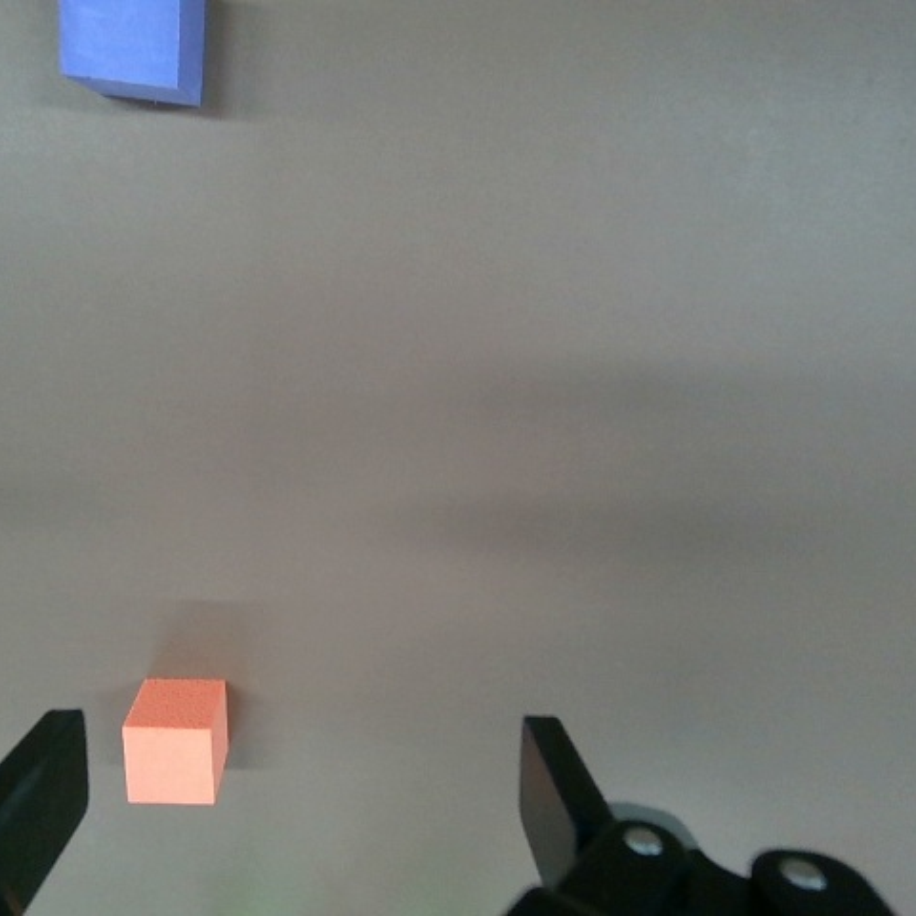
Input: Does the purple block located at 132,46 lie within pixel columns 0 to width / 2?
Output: Yes.
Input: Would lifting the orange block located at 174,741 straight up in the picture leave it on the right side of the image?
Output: No.
